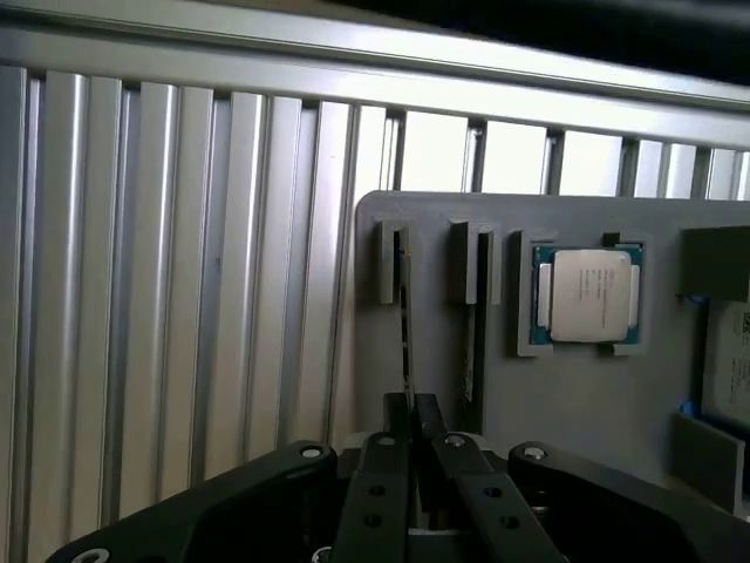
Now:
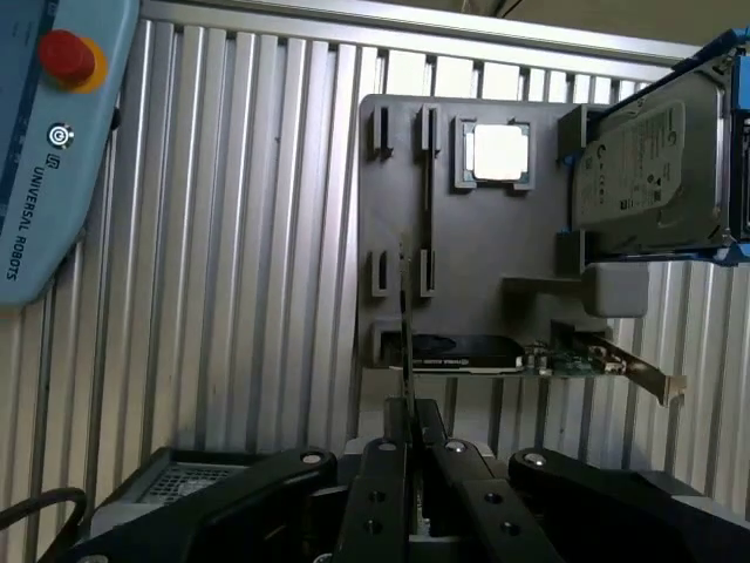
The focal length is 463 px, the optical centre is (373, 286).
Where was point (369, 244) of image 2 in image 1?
hidden
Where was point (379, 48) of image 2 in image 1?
[388, 107]
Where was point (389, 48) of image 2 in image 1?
[406, 108]
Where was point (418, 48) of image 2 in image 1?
[456, 107]
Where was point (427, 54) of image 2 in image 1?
[470, 117]
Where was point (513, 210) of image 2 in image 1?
[608, 379]
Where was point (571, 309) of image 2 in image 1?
hidden
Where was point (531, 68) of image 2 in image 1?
[641, 139]
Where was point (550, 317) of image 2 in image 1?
hidden
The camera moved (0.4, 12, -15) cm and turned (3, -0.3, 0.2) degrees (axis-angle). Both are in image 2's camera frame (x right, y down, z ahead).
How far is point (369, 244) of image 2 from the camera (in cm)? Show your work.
In image 1: hidden, so can't triangulate
Depth by eye ~ 36.7 cm
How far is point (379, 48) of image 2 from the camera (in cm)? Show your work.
In image 1: (388, 107)
Lens distortion: small
Corrected for the turn = (388, 107) rotated by (-3, 0.3, -0.2) degrees = (390, 134)
Parallax in y = 134 - 48 = 86 px
Pixels from centre = 134 - 286 = -152 px
Depth = (focal length * move down - pixels from centre * move ahead) / parallax = (463 * 12 - (-152) * (-15)) / 86 = (5556 - 2280) / 86 = 3276 / 86 = 38.1 cm
